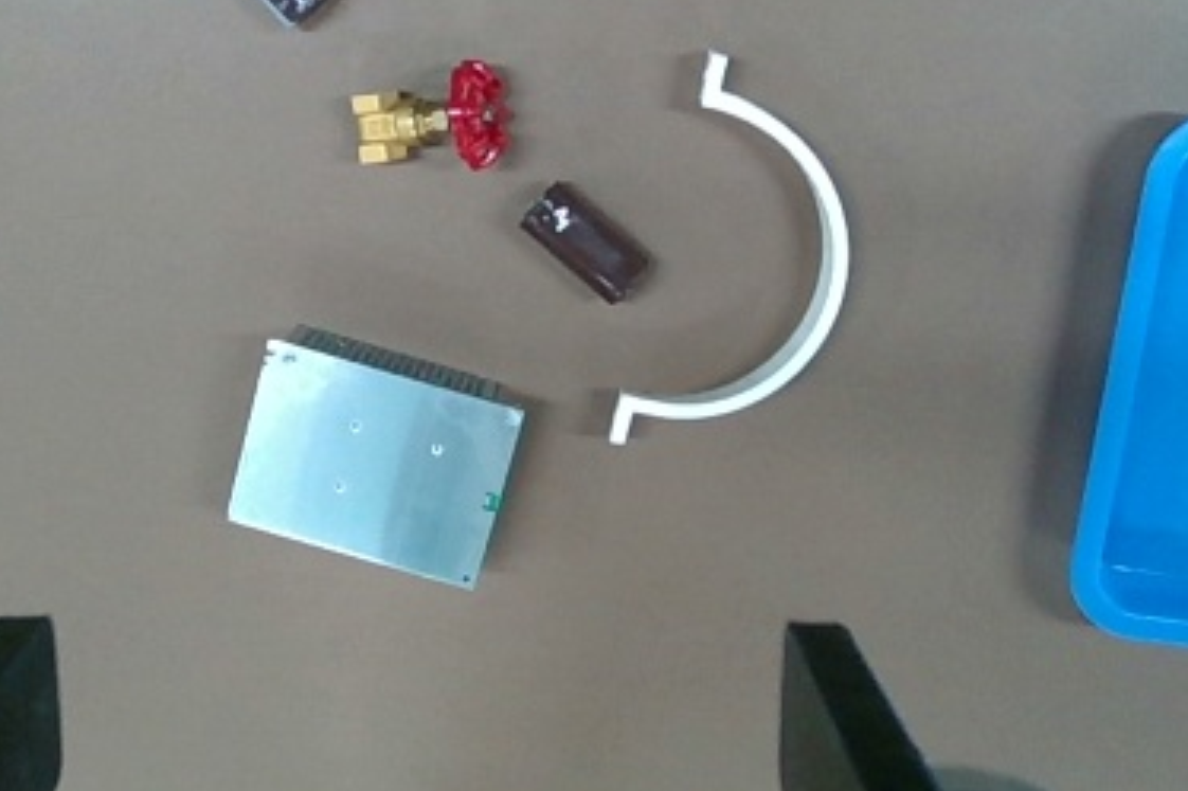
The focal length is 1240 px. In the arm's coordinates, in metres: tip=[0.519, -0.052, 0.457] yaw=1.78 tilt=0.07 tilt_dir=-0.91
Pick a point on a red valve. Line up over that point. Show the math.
Red valve: at (474, 106)
Spot straight below the gripper: (534, 242)
Error right in the picture: about -0.026 m
Error up in the picture: about 0.067 m
Picture right, in the arm's axes = (cos(yaw), sin(yaw)) = (cos(1.78), sin(1.78)) = (-0.208, 0.978)
Picture up, in the arm's axes = (-sin(yaw), cos(yaw)) = (-0.978, -0.208)
Move = error right * picture right + error up * picture up = -0.026 * (-0.208, 0.978) + 0.067 * (-0.978, -0.208) = (-0.060, -0.039) m
New position = tip + move = (0.519, -0.052) + (-0.060, -0.039) = (0.459, -0.091) m
Length of the move = sqrt((-0.060)^2 + (-0.039)^2) = 0.072 m
Lined up already (within 0.02 m)? 0.072 >= 0.02, so no
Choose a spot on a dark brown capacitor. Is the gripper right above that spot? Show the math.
Dark brown capacitor: at (567, 223)
Spot straight below the gripper: (534, 242)
Error right in the picture: about 0.016 m
Error up in the picture: about 0.009 m
Picture right, in the arm's axes = (cos(yaw), sin(yaw)) = (cos(1.78), sin(1.78)) = (-0.208, 0.978)
Picture up, in the arm's axes = (-sin(yaw), cos(yaw)) = (-0.978, -0.208)
Move = error right * picture right + error up * picture up = 0.016 * (-0.208, 0.978) + 0.009 * (-0.978, -0.208) = (-0.012, 0.014) m
New position = tip + move = (0.519, -0.052) + (-0.012, 0.014) = (0.507, -0.038) m
Length of the move = sqrt((-0.012)^2 + 0.014^2) = 0.018 m
Lined up (within 0.02 m)? 0.018 < 0.02, so yes
